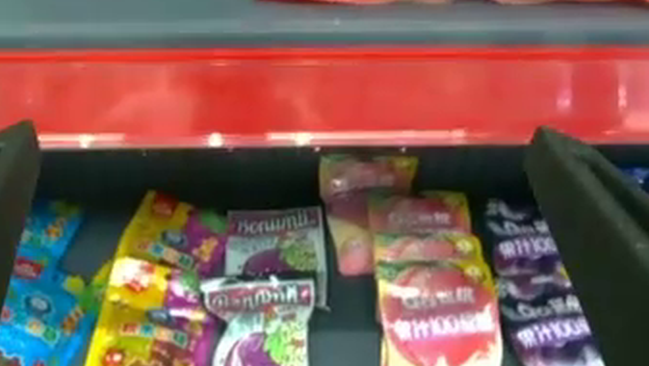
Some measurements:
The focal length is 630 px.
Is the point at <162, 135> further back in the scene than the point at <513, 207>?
no

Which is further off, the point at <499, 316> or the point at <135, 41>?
point at <499, 316>

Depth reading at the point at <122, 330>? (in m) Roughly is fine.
0.58

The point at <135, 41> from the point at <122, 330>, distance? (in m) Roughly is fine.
0.40

